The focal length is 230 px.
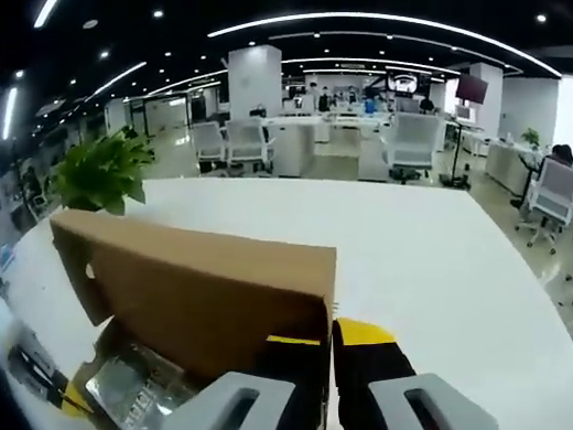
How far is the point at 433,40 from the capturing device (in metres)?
3.098

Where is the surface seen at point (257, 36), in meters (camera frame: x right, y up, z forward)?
(-0.794, 3.776, 3.890)

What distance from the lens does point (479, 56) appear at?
2954 mm

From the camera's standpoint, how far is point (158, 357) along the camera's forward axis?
0.213 metres

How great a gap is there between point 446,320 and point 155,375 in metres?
0.427

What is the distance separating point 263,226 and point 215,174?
287.5 centimetres

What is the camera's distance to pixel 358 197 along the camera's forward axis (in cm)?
71.6

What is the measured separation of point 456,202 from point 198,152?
315.0cm

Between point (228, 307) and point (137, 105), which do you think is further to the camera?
point (137, 105)

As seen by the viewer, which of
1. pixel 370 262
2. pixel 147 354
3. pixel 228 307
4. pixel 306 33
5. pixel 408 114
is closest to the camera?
pixel 228 307

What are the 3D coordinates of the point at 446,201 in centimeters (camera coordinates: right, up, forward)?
(54.0, 4.8, 65.4)

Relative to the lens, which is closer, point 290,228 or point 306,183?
point 290,228

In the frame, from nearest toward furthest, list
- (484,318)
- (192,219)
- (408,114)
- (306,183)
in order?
(484,318) → (192,219) → (306,183) → (408,114)

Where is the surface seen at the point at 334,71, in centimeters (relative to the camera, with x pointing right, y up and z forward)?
(105.0, 354.0, 483.6)

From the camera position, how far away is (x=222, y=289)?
0.125m

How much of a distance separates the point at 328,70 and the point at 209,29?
3091 mm

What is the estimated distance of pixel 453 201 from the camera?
0.649 m

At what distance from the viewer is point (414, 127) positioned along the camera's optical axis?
5.918 feet

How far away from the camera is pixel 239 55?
4.373 meters

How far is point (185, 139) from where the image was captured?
5.095 metres

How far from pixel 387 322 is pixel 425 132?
82.46 inches

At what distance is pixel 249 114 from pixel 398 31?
3757 millimetres

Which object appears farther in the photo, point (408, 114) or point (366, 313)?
point (408, 114)
